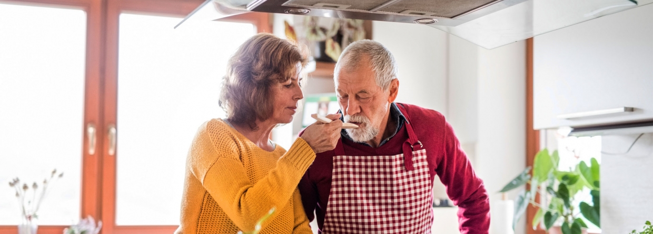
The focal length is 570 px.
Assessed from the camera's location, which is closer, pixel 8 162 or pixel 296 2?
pixel 296 2

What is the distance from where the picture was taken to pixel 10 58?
9.41 ft

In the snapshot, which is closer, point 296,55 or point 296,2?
point 296,2

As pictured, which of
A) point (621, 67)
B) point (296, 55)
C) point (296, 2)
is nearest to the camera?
point (296, 2)

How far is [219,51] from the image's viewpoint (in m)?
3.13

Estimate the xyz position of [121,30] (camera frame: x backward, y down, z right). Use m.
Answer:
(-2.98, -0.45, -1.06)

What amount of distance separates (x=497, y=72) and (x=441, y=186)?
2.11 ft

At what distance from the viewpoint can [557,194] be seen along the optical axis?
8.41 feet

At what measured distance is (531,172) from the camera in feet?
9.89

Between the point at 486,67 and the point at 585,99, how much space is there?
100cm

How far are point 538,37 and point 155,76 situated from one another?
1918 mm

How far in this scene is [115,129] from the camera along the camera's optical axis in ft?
9.49

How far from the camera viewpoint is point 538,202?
300 centimetres

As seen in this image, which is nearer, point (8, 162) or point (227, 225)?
point (227, 225)

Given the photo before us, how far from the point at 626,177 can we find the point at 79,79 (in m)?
2.52

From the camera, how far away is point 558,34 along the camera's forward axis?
1.98m

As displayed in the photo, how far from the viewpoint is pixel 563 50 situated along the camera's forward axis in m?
1.98

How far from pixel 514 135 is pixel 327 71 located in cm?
101

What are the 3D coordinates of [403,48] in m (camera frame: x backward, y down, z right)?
(-2.90, -0.35, 0.39)

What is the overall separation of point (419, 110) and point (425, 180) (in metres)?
0.22

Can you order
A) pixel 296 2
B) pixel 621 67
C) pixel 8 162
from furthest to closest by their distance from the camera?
pixel 8 162 → pixel 621 67 → pixel 296 2

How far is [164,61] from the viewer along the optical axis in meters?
3.05

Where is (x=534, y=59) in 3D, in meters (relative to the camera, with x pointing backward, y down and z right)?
(-2.13, -0.21, 0.77)
